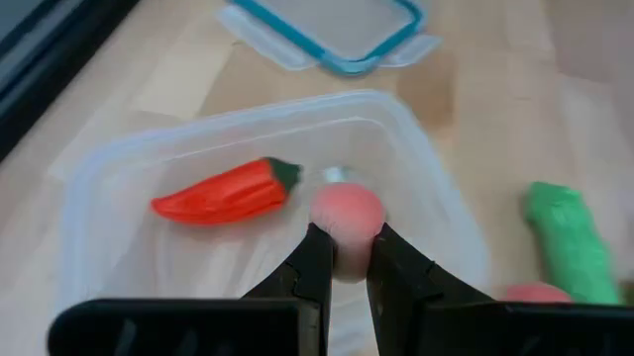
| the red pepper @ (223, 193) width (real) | 2.8 centimetres |
